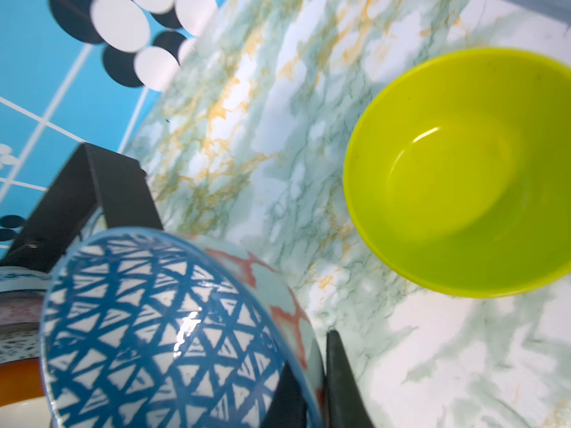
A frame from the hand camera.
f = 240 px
Tell me the distance from the camera to the point at (395, 204). Measure in cm.
Answer: 15.5 centimeters.
The lime green bowl at (488, 173) is how far from the blue-and-white patterned bowl at (173, 326), in cm?
Answer: 19.5 centimeters.
How far from the camera would you say the lime green bowl at (488, 173) is, in cm?
Answer: 13.4 centimeters.
So how far away from us is the blue-and-white patterned bowl at (173, 326) in this picture, in cm?
Answer: 12.8 centimeters.
camera to the point at (492, 135) distance pls
Measure in cm.
Answer: 13.2 centimeters.
What's the distance from my viewpoint to the point at (178, 104), in cm?
Answer: 30.7 centimeters.
Depth ordering question: the point at (293, 378) in front of the point at (317, 271) relative to the camera?
Answer: Yes.
